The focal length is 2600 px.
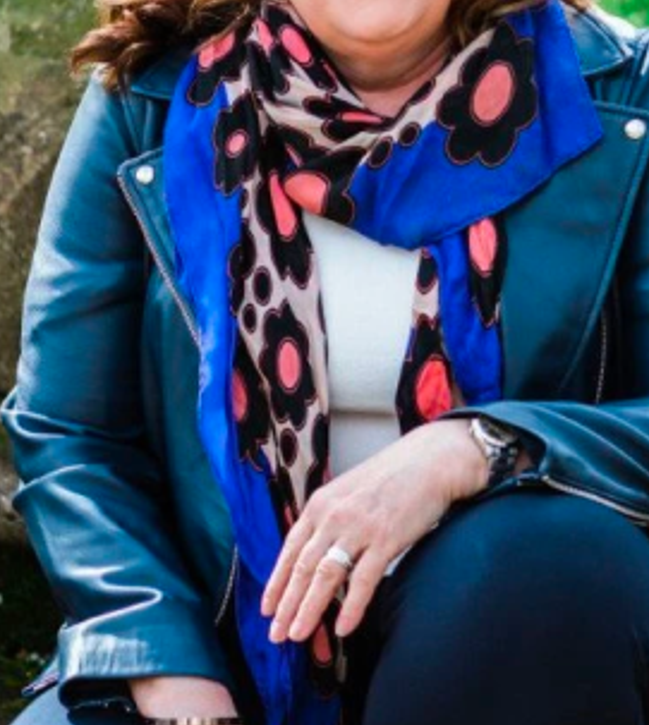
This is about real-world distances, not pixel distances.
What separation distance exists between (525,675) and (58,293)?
2.33ft

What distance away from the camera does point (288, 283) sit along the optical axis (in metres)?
2.70

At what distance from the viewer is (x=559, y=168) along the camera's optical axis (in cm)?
267

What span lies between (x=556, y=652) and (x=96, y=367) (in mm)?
647

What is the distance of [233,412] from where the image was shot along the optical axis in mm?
2672

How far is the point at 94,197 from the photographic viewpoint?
2.80 metres

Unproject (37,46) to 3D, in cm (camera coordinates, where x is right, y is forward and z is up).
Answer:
(-41, 374, 46)

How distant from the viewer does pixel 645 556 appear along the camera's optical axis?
2.50m

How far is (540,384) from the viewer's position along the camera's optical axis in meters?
2.68

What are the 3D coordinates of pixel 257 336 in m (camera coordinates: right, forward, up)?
(-0.07, 2.68, 0.03)

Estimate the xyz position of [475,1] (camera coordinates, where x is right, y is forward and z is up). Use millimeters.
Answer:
(161, 2753, 385)

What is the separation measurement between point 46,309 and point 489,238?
0.49 meters

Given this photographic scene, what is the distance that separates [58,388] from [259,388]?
9.3 inches

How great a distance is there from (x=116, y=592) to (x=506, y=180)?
58 centimetres

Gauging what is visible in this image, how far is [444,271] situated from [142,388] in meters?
0.37

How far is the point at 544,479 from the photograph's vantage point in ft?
8.13

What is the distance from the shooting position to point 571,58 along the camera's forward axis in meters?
2.73

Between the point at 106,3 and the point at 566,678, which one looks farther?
the point at 106,3

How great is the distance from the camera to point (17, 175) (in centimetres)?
372
